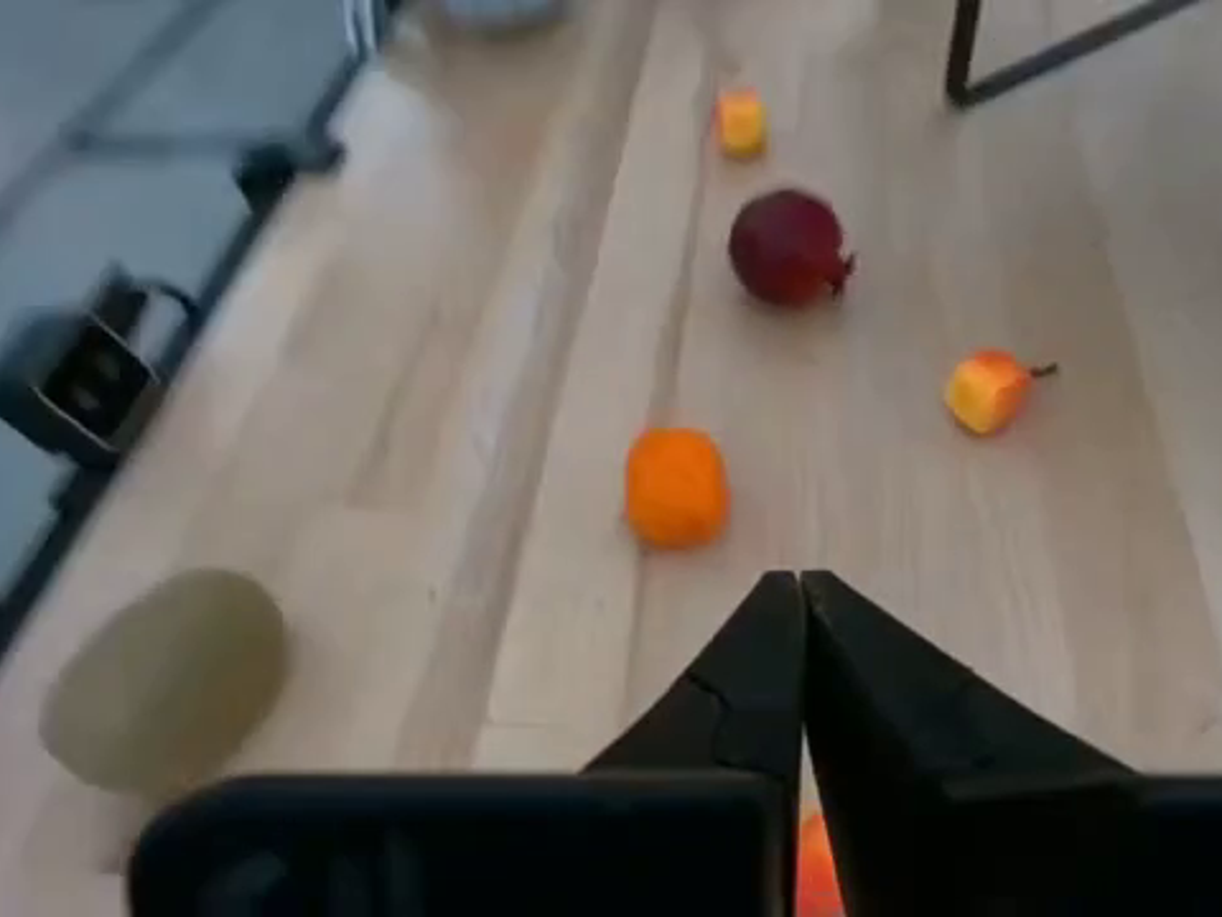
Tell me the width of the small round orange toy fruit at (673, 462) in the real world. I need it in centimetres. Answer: 3.4 centimetres, roughly.
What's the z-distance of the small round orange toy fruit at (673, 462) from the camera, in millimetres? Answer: Approximately 283 millimetres.
